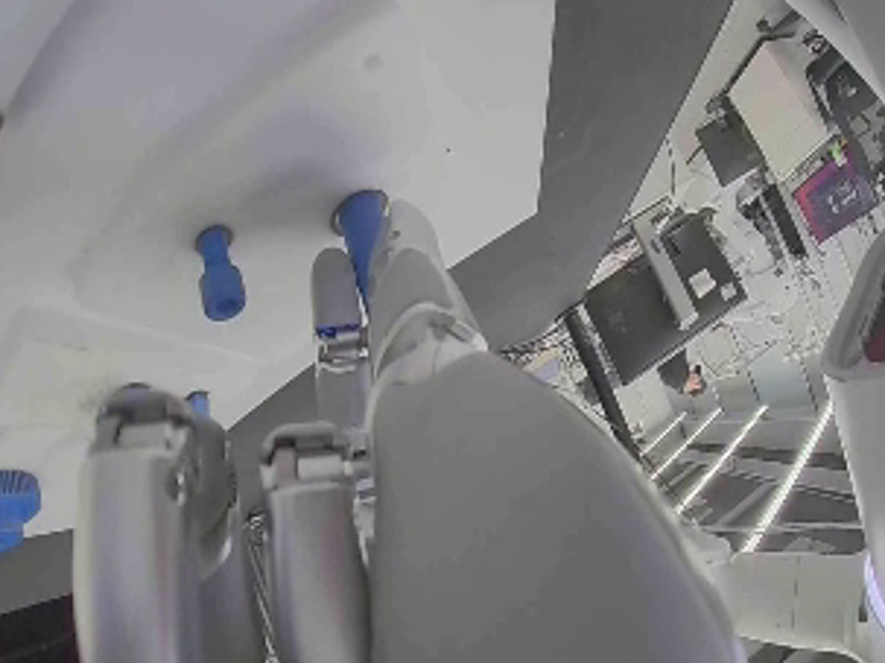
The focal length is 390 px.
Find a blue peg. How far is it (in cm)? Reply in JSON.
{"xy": [223, 273], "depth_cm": 9.7}
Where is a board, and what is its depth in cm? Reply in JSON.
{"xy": [308, 135], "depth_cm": 9.5}
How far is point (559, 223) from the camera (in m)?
0.28
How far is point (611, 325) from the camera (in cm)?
131.6
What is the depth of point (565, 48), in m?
0.12
